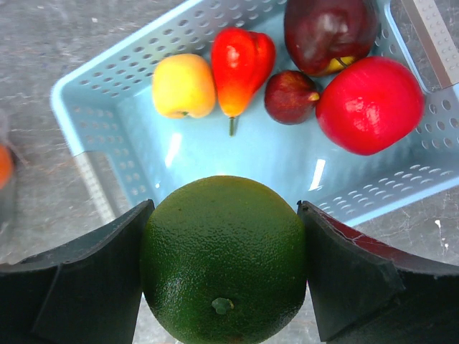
Do you know how wide the yellow fruit at (183, 86) is in centimetres?
5.7cm.
How far into the scene is the yellow fruit at (183, 86), counting from the camera in centimetres?
24.9cm.
